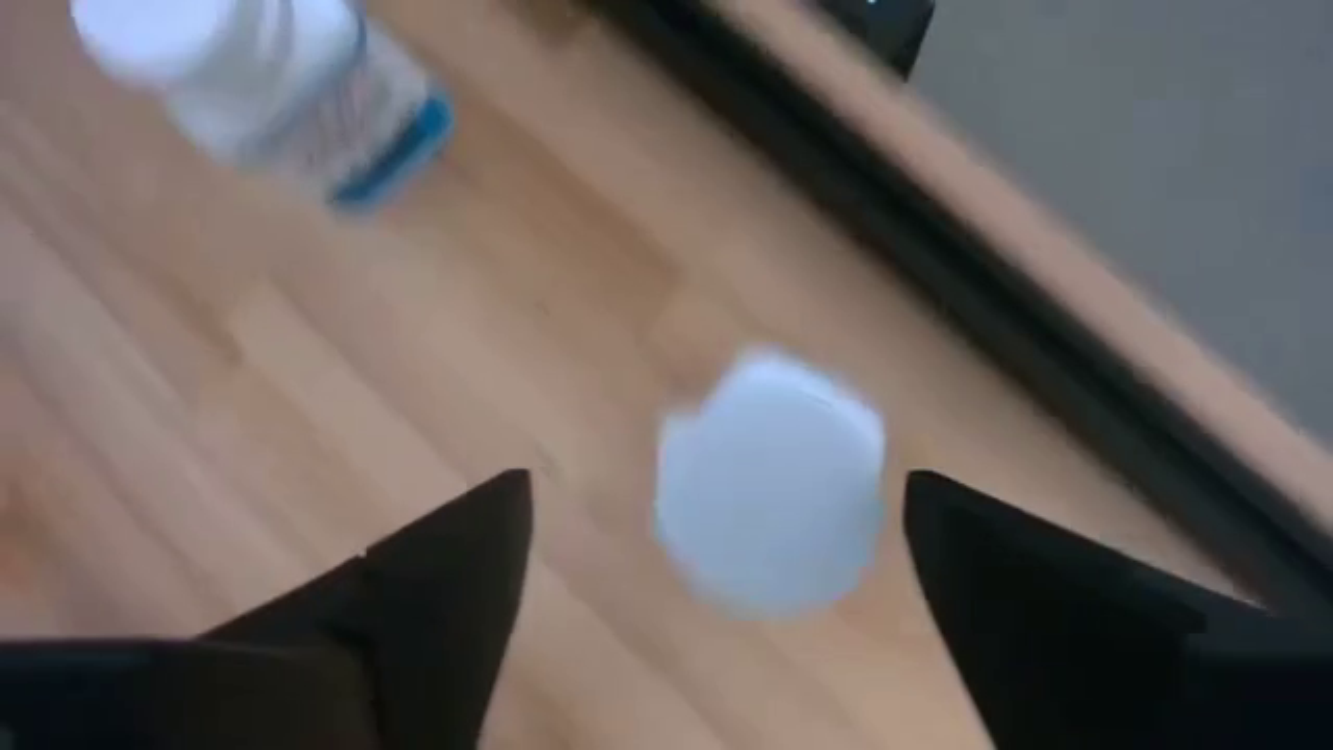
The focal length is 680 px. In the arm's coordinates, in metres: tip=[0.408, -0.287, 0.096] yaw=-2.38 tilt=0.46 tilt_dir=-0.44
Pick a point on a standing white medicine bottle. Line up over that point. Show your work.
Standing white medicine bottle: at (771, 484)
Where the gripper would land: (731, 487)
Gap right in the picture ≈ 0.006 m
Gap up in the picture ≈ 0.001 m
Picture right, in the arm's axes = (cos(yaw), sin(yaw)) = (cos(-2.38), sin(-2.38)) = (-0.724, -0.690)
Picture up, in the arm's axes = (-sin(yaw), cos(yaw)) = (0.690, -0.724)
Move = gap right × picture right + gap up × picture up = 0.006 × (-0.724, -0.690) + 0.001 × (0.690, -0.724) = (-0.004, -0.005) m
New position = tip + move = (0.408, -0.287) + (-0.004, -0.005) = (0.404, -0.292) m
Length of the move = √((-0.004)² + (-0.005)²) = 0.006 m
Lined up before moving (within 0.02 m)? 0.006 < 0.02, so yes
